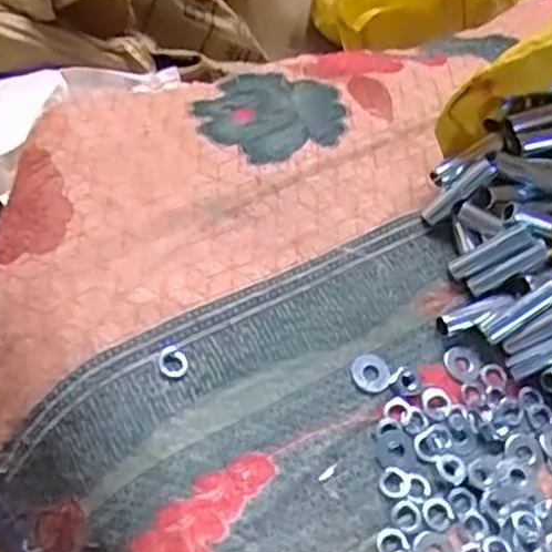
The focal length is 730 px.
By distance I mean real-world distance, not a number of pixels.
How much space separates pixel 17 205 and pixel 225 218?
10.2 cm

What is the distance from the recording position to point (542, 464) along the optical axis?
0.334 metres

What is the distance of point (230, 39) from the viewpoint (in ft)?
3.159

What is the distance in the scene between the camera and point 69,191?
0.363 meters

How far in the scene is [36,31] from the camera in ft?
2.303

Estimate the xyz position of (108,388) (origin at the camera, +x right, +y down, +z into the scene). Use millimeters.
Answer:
(-72, 49, 313)

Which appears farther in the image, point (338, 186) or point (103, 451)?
point (338, 186)

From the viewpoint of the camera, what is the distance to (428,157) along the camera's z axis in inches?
16.19

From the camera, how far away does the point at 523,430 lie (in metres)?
0.339

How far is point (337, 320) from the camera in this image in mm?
353

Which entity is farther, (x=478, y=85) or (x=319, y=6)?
(x=319, y=6)

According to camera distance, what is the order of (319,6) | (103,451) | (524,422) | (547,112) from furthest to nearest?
(319,6), (547,112), (524,422), (103,451)

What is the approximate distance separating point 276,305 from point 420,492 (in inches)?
4.23

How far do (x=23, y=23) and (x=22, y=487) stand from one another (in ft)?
1.702

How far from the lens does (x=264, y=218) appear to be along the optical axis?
0.374m

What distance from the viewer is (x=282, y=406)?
0.329 m

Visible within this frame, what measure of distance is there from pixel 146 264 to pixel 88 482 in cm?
10.2

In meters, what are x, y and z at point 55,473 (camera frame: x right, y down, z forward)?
(-0.097, 0.087, 0.320)

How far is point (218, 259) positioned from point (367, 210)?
3.40 inches

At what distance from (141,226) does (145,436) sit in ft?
0.337

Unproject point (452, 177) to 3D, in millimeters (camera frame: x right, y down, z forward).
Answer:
(92, -51, 377)

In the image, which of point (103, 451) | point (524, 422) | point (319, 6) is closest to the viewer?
point (103, 451)

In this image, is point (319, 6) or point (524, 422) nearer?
point (524, 422)
